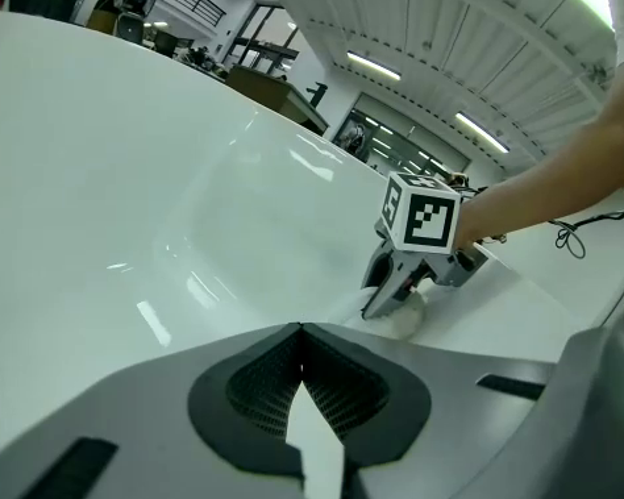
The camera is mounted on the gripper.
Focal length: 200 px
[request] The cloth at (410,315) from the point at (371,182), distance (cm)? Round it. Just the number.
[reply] 32
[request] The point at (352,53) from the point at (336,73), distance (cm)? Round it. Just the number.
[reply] 191
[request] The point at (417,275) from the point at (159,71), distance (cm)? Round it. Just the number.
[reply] 55
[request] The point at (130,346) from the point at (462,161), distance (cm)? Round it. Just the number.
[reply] 629
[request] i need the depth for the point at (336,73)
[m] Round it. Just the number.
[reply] 4.35
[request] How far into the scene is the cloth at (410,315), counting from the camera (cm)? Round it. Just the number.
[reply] 26
